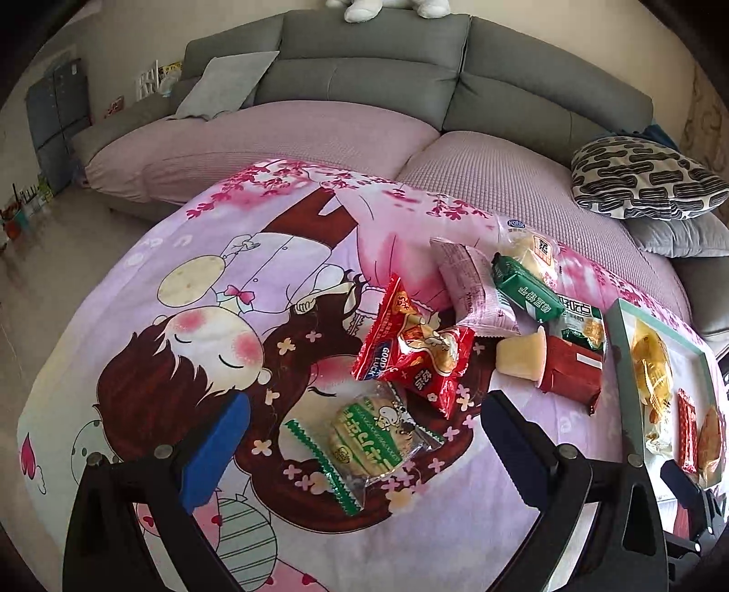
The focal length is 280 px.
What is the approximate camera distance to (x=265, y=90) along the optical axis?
80.5 centimetres

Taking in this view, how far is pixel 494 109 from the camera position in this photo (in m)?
0.633

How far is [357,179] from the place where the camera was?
1.173 ft

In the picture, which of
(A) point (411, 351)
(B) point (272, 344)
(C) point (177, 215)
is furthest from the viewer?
(C) point (177, 215)

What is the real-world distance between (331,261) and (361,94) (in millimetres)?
841

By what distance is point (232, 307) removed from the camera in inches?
8.05

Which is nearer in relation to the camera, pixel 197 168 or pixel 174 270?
pixel 174 270

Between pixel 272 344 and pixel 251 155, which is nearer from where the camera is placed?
pixel 272 344

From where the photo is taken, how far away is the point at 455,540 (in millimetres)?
122

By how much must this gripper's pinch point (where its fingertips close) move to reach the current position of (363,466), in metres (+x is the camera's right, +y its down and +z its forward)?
(0.000, 0.048, 0.005)

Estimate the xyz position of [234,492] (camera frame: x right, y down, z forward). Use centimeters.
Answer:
(-7.8, 10.9, 13.2)

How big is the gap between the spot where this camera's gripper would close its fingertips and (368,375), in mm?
22

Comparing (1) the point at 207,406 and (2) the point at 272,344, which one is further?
(2) the point at 272,344

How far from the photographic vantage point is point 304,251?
245 mm

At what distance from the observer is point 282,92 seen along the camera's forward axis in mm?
791

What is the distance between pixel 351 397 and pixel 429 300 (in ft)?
0.349

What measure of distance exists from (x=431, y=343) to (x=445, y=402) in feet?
0.134

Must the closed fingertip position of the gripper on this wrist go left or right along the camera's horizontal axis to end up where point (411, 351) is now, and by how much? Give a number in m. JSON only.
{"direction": "right", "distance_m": 0.029}

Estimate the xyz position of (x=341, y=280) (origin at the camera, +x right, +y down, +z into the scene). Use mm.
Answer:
(-18, -27, 233)

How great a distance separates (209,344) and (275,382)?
0.059 m

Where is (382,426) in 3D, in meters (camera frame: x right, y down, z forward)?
(0.011, 0.065, 0.154)

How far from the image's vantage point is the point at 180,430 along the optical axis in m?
0.146

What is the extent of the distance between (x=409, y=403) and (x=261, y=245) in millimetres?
189

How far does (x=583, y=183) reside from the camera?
39.1 centimetres

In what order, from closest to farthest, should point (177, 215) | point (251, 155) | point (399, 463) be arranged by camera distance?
point (399, 463)
point (177, 215)
point (251, 155)

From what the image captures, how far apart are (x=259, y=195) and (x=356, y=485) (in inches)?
12.71

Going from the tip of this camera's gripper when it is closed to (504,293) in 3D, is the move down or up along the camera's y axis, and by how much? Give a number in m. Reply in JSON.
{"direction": "up", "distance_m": 0.052}
